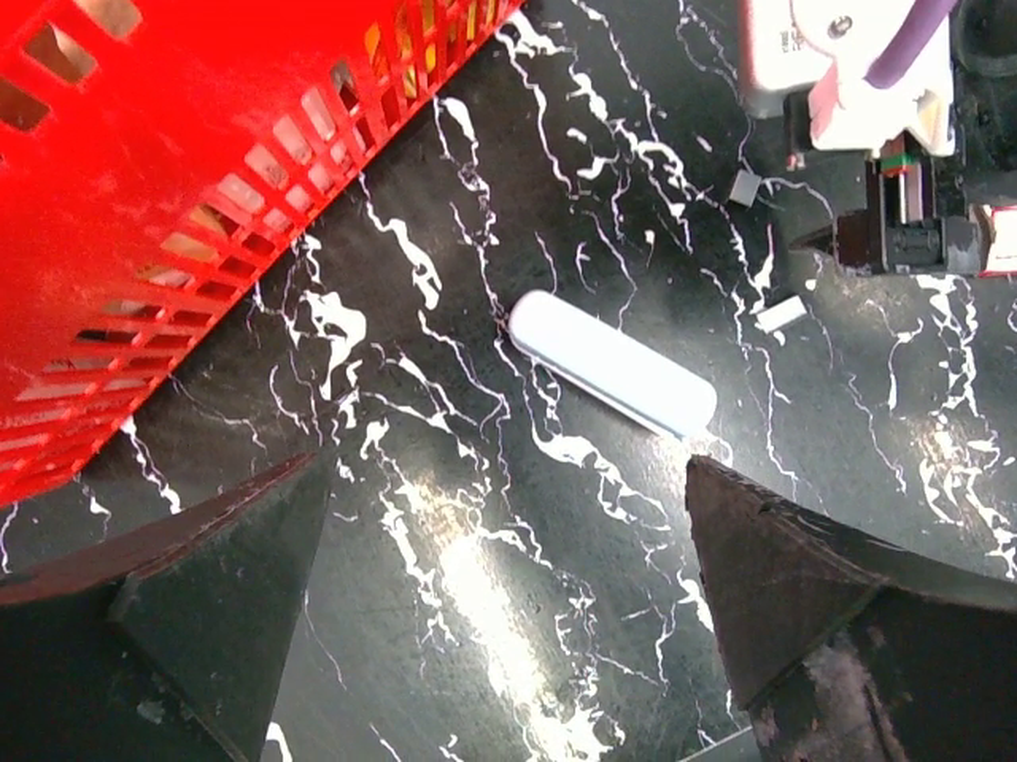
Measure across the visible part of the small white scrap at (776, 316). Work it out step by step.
Actual size ≈ 2.7 cm
Endpoints: (758, 326), (803, 303)
Apparent size = √((803 − 758)² + (326 − 303)²) = 51 px
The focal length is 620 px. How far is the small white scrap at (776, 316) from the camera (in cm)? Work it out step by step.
Distance from the camera = focal length × actual size / apparent size = 620 × 2.7 / 51 = 32.8 cm
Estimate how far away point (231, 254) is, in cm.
27.1
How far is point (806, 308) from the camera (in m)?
0.333
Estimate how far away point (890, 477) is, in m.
0.329
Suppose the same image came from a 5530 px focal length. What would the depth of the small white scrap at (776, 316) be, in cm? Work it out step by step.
Distance from the camera = focal length × actual size / apparent size = 5530 × 2.7 / 51 = 292.8 cm
